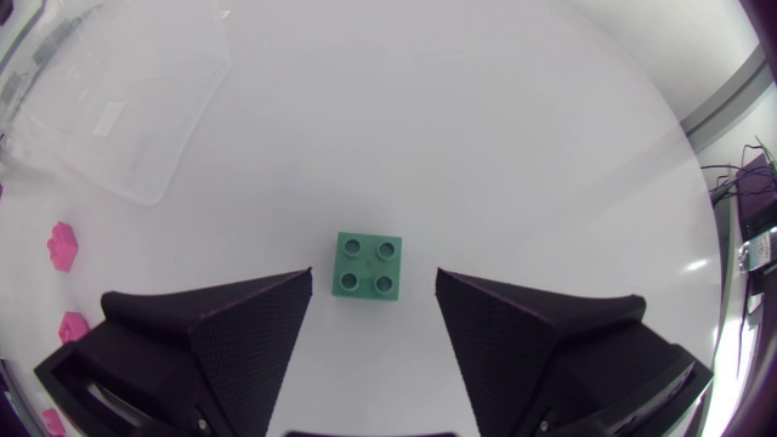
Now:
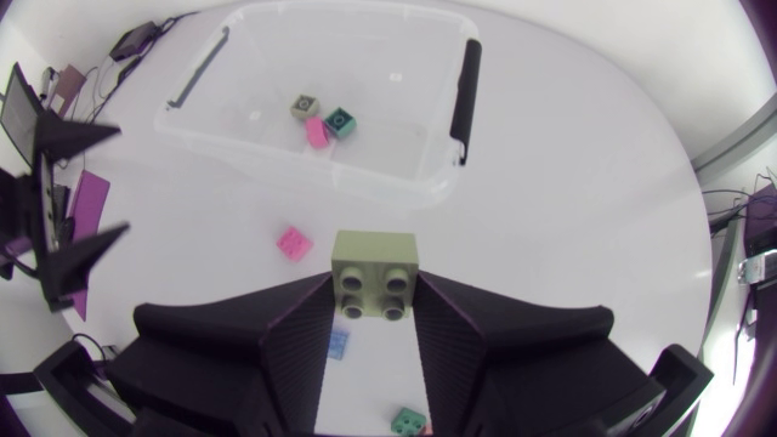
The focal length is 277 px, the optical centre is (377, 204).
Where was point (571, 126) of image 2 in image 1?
[497, 46]
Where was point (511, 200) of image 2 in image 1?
[358, 159]
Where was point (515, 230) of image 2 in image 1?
[364, 220]
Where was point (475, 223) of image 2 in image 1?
[269, 209]
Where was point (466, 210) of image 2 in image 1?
[255, 183]
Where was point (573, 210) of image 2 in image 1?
[513, 175]
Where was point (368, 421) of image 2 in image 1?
out of view
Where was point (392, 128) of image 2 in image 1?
[185, 73]
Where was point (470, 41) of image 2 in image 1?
out of view
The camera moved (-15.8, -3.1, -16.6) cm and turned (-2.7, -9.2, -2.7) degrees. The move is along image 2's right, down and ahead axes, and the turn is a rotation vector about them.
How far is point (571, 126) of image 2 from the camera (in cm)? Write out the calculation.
Same point in image 1: (497, 46)
Lens distortion: too large to triangulate
Depth by eye ≈ 35.6 cm
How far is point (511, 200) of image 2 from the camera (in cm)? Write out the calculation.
Same point in image 1: (358, 159)
Lens distortion: too large to triangulate
Depth by eye ≈ 33.0 cm
